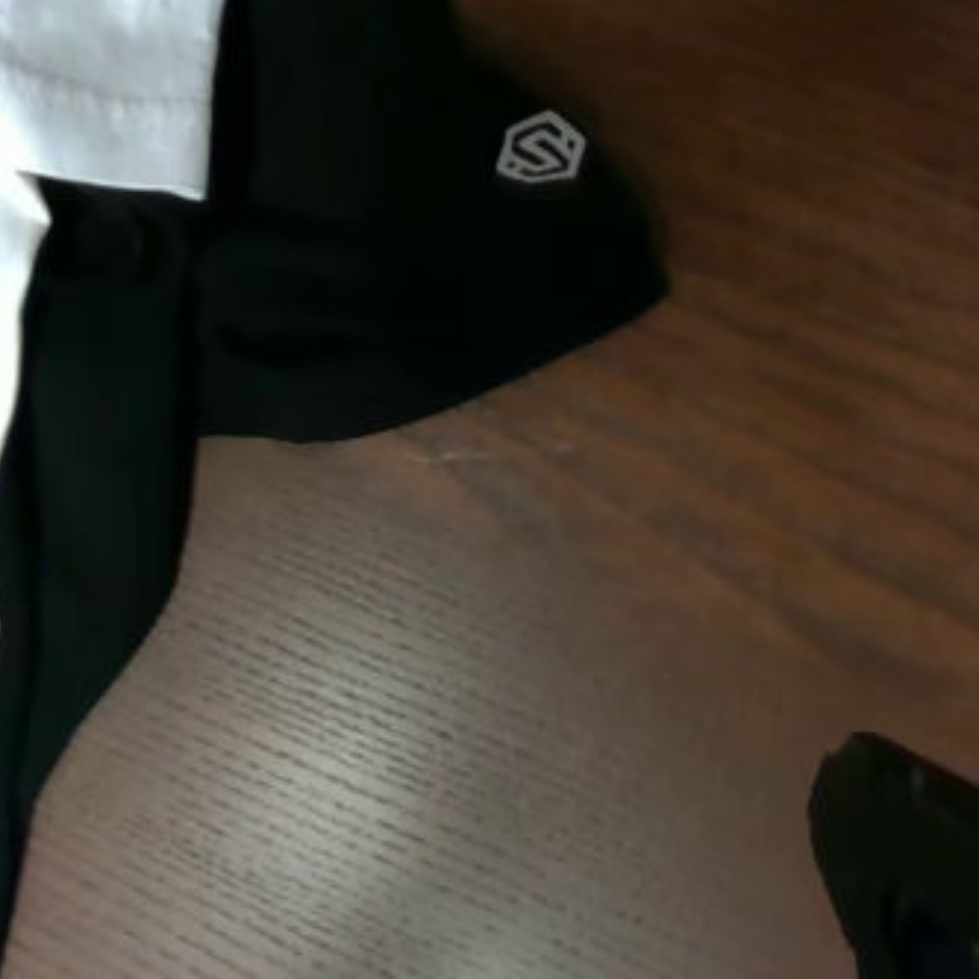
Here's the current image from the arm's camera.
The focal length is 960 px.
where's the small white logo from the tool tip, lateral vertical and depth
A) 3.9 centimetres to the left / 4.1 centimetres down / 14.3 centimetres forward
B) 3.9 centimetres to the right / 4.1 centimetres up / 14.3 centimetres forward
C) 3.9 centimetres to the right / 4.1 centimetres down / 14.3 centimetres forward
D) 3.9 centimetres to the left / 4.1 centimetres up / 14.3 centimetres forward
B) 3.9 centimetres to the right / 4.1 centimetres up / 14.3 centimetres forward
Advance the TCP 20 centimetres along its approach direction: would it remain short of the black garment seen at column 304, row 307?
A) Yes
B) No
B) No
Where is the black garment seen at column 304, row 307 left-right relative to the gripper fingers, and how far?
1.3 centimetres to the left.
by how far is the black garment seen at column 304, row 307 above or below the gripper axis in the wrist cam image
0.8 centimetres up.
